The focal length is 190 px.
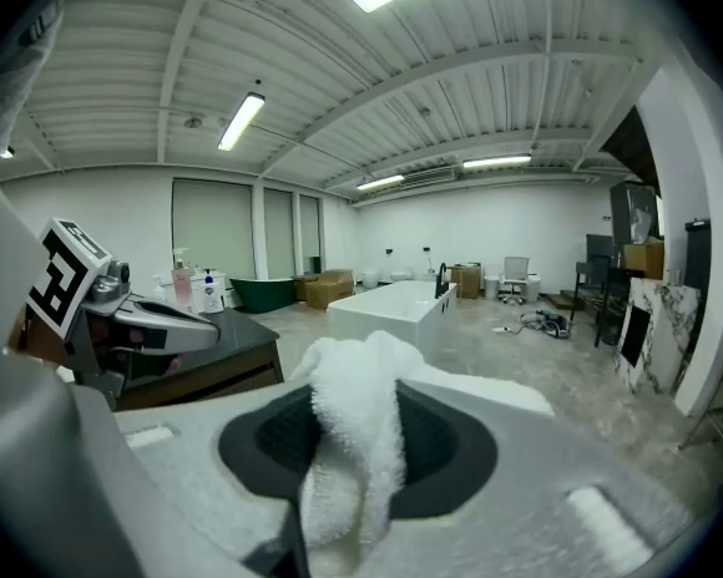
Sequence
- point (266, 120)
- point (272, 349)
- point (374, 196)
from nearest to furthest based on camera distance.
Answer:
point (272, 349) → point (266, 120) → point (374, 196)

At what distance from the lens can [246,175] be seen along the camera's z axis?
3134 millimetres

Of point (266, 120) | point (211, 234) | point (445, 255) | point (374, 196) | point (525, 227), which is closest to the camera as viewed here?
point (266, 120)

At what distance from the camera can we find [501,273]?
3390mm

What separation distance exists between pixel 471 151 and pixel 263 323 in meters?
4.780

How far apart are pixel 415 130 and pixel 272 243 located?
3.596 meters

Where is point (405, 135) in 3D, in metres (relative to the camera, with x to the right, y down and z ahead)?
(0.739, -2.518, 2.547)

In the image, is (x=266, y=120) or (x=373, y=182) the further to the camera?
(x=373, y=182)

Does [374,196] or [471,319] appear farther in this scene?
[374,196]

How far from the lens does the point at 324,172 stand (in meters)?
3.924

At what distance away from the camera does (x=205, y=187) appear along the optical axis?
8.667 feet

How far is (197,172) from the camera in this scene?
2406 millimetres

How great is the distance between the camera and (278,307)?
11.492 feet

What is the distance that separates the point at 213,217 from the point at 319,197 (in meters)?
2.714

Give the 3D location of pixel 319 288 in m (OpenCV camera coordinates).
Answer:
(-0.749, -0.010, 3.344)

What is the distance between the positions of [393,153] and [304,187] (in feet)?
7.664

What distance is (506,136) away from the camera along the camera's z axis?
6.651 ft

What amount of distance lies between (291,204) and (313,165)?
3.836ft

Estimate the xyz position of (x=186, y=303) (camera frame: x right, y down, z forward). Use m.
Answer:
(-0.628, 0.055, 0.532)

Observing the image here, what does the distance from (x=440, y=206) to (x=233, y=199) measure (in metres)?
4.734

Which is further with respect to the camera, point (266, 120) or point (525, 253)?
point (525, 253)

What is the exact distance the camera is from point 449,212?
167.78 inches

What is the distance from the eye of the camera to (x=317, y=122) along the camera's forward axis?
209.0cm
